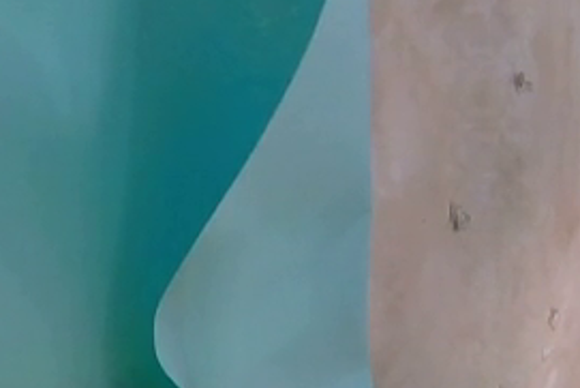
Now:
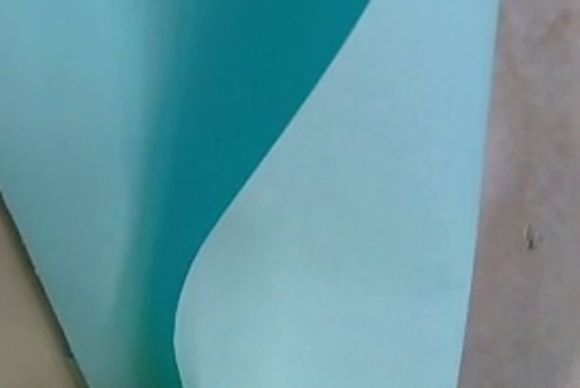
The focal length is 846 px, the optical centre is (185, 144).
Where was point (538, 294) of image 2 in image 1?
[472, 276]
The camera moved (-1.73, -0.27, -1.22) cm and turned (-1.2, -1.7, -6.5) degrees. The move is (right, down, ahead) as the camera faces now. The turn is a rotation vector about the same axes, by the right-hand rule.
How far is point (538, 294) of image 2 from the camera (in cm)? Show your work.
In image 1: (472, 276)
Lens distortion: small
With the camera's turn undone = (472, 276) rotated by (1.2, 1.7, 6.5) degrees = (483, 292)
Parallax in x = 483 - 538 = -55 px
Pixels from centre = 483 - 185 = 298 px
Depth = (focal length * move right - pixels from centre * move ahead) / parallax = (846 * (-1.73) - 298 * (-1.22)) / (-55) = (-1463.58 - (-363.56)) / (-55) = -1100.02 / (-55) = 20.0 cm
